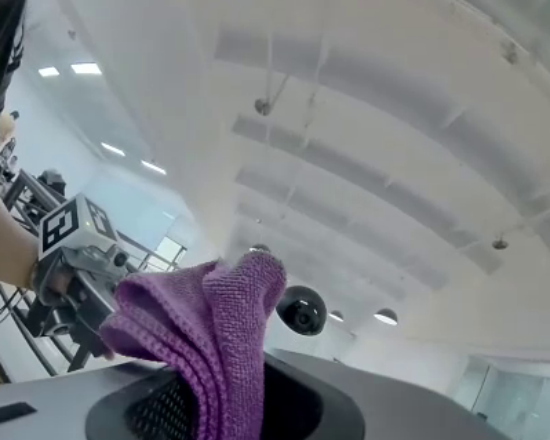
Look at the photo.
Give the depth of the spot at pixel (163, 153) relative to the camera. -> Approximately 8.8ft
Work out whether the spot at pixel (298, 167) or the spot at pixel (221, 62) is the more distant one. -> The spot at pixel (298, 167)
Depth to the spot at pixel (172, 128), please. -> Approximately 8.6ft
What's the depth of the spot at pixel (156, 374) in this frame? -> Approximately 0.2ft
